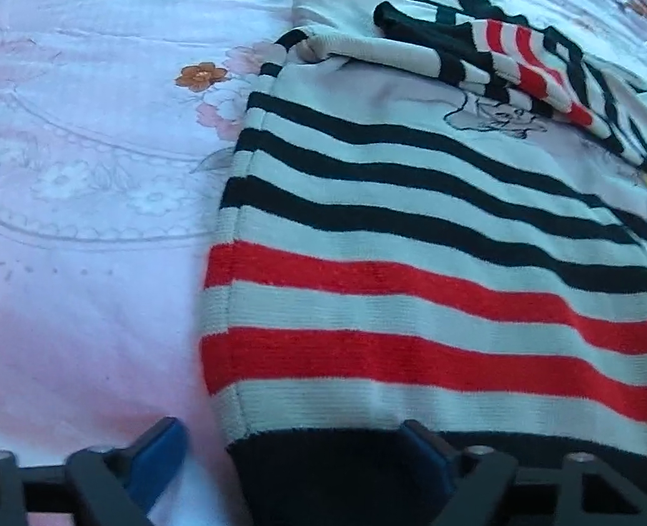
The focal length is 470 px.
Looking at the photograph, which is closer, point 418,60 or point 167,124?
point 167,124

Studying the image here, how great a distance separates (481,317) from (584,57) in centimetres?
43.0

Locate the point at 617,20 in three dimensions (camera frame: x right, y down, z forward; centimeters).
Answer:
(56.5, -48.3, 67.1)

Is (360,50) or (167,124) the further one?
(360,50)

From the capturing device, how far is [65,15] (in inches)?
12.28

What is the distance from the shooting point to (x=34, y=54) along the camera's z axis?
27.0 centimetres

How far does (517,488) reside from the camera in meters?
0.08

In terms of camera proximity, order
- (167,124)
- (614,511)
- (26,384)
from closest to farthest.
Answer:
(614,511) → (26,384) → (167,124)

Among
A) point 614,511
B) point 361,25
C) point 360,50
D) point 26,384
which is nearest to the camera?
point 614,511

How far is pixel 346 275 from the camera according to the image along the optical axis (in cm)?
18.2

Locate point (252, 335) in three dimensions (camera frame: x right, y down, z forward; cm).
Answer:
(-2.4, 2.5, 15.7)

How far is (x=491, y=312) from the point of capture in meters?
0.19

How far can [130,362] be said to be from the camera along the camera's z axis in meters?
0.15

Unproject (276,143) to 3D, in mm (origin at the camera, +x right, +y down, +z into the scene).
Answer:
(-22, -58, 219)

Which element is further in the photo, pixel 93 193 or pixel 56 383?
pixel 93 193

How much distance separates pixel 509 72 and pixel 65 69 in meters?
0.30

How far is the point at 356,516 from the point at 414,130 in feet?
0.66

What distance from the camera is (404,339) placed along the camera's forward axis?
0.556 feet

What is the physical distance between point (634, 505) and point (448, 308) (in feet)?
0.39

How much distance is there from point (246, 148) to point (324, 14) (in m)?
0.16

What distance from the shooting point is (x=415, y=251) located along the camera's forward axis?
19.8cm

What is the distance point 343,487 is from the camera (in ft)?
0.43

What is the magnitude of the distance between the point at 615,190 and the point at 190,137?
27.2 cm
